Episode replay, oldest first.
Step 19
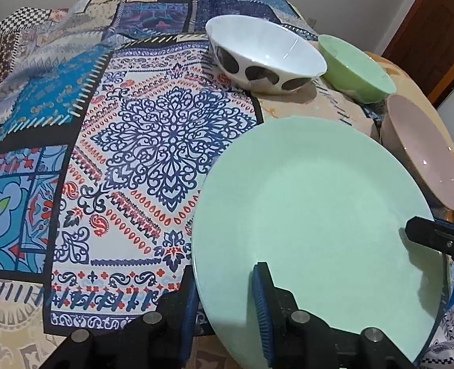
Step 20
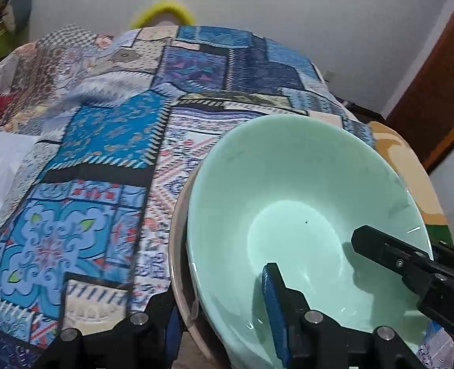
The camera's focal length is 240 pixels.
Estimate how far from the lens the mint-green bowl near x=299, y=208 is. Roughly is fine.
About 0.15 meters from the camera.
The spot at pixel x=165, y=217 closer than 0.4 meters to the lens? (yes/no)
Yes
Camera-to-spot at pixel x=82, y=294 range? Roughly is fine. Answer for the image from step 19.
The depth is 0.13 meters.
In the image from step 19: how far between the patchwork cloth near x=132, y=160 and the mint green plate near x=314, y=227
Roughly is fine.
That's roughly 0.14 meters.
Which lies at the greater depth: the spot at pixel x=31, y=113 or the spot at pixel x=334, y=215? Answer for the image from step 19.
The spot at pixel x=31, y=113, I'd say.
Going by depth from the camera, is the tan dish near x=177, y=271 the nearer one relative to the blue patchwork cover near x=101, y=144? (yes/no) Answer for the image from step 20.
Yes
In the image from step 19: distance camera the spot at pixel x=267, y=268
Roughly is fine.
About 0.11 meters.
